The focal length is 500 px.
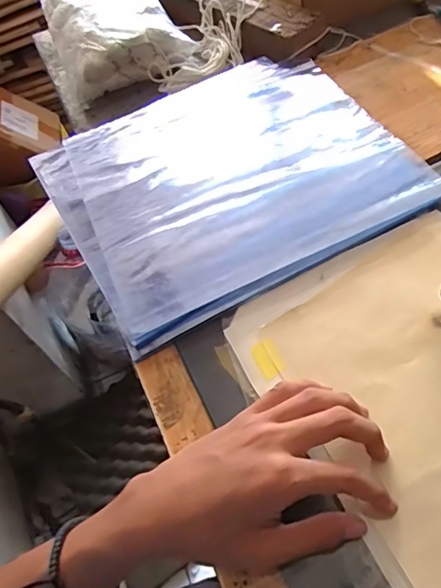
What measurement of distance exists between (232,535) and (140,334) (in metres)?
0.162

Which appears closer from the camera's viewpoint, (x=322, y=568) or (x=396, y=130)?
(x=322, y=568)

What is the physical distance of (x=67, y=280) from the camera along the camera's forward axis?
132.7 centimetres

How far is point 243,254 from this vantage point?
42.5cm

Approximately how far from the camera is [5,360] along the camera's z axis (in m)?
1.099

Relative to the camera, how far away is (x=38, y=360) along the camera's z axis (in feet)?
3.733

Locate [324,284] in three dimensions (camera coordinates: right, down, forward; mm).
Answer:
(88, -9, 413)

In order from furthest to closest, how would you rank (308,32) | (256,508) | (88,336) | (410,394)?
(88,336)
(308,32)
(410,394)
(256,508)

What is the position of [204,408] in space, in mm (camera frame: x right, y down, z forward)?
(-11, 83, 385)

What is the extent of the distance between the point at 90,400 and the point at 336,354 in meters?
1.061

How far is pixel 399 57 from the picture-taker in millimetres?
574

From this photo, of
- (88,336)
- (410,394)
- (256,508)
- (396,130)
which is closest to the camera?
(256,508)

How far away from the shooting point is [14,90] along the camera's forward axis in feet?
4.923

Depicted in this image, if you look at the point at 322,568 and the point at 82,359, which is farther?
the point at 82,359

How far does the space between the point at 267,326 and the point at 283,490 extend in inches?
5.40

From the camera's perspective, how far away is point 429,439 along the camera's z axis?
33.8 cm

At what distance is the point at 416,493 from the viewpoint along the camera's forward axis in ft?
1.060

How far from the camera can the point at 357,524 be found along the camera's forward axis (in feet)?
1.014

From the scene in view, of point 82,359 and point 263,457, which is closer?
point 263,457

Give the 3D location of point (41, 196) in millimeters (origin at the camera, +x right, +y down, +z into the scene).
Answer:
(-494, -276, 1404)

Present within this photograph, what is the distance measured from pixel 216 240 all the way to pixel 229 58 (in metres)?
0.321

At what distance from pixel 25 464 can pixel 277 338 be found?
1.075 metres

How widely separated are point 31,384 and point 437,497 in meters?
1.059
